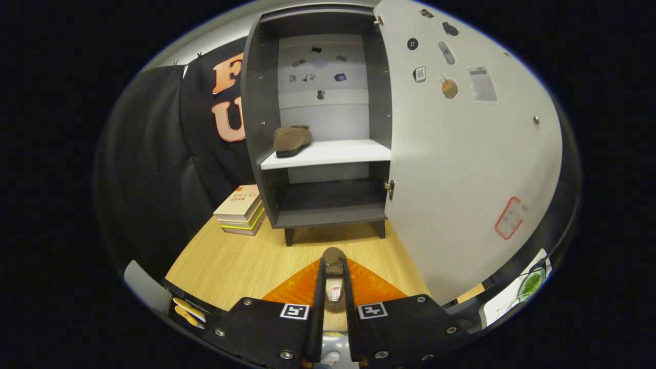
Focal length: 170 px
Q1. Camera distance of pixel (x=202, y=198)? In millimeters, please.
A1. Its depth is about 914 mm.

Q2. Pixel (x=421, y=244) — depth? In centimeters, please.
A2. About 27.5 cm.

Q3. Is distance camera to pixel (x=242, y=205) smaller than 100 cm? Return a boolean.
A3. True

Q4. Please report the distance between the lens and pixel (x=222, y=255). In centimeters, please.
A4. It's 46.9 cm away.

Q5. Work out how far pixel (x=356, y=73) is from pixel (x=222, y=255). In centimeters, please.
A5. It comes to 93.3 cm.

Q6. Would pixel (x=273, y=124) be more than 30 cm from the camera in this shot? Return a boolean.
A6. True

